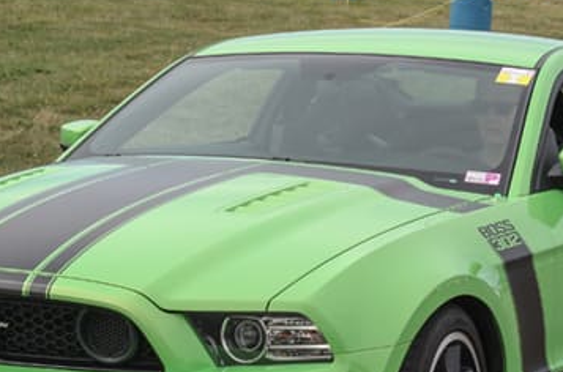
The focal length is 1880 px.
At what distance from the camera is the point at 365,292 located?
16.1ft

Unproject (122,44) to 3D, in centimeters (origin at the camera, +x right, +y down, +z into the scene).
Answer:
(-234, -207, 2760)

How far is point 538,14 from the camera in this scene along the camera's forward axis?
124 feet

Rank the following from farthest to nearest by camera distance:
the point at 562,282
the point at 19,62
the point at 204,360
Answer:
1. the point at 19,62
2. the point at 562,282
3. the point at 204,360

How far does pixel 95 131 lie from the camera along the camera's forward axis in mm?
6732

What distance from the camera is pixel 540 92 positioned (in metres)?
6.34

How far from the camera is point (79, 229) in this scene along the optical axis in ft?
16.7

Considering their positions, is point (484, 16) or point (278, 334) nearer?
point (278, 334)

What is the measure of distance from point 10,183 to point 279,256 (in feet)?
3.99

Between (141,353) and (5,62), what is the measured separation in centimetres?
1982

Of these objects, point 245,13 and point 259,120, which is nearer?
point 259,120

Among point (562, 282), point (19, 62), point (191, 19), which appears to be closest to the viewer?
point (562, 282)

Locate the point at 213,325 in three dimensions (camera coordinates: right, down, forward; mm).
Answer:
(-172, 353, 4750)

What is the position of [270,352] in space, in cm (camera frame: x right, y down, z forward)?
(-3, 42, 474)

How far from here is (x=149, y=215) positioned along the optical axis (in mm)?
5224

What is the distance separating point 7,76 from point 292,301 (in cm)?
1849

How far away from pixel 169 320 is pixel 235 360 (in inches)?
7.8

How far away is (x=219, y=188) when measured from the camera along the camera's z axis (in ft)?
18.3

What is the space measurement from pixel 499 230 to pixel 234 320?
1176mm

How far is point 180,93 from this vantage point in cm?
676

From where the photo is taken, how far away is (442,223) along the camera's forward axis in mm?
5395

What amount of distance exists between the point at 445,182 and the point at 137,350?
1.52 meters
